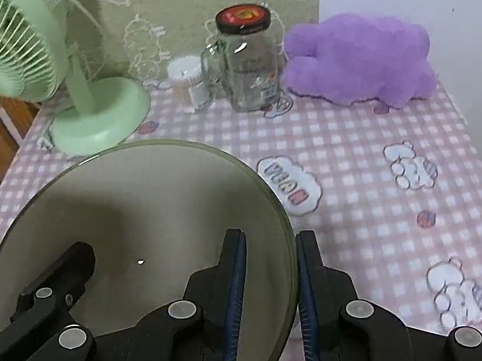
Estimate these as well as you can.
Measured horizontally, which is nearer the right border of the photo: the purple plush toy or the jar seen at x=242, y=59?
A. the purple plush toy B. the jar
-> A.
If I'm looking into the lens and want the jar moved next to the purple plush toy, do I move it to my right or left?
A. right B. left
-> B.
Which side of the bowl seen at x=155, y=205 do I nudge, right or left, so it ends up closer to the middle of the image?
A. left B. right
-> A.
